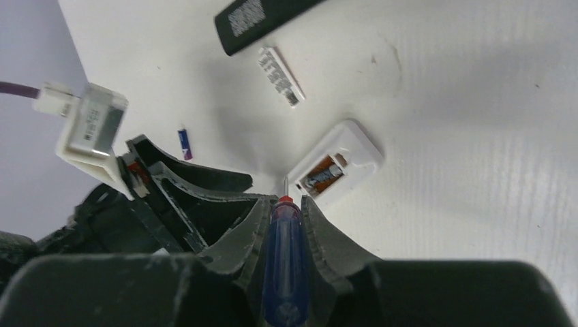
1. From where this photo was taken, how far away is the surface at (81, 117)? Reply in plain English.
Maybe 7.1 in.
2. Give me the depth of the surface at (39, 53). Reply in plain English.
Roughly 21.0 in.
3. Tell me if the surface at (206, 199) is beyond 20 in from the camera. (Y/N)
N
